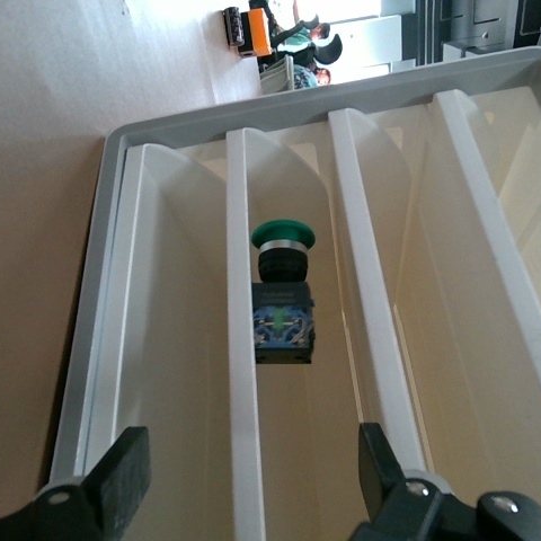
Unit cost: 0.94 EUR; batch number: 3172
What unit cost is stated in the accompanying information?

The stated unit cost is 0.94 EUR.

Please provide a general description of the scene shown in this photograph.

The photograph looks down into a light-coloured container with a grey rim, divided into long compartments by raised partitions. A component with a green round cap and a dark body lies in one of the compartments, and black gripper fingers appear at the bottom edge. A plain brownish surface lies to the left, and people and equipment are visible in the background at the top.

How far does the hand need to go straight ahead to be even with the green-capped button at (282, 287)? A rough figure will do. Tell me briefly.

Close to 8 cm.

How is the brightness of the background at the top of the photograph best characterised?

Part of the background at the top is very bright and appears washed out.

Does the hand's line of travel pass the green-capped button at (282, 287) at a distance of 3 cm or less? Return a boolean.

false

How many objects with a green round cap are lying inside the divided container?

There is one such object inside the container.

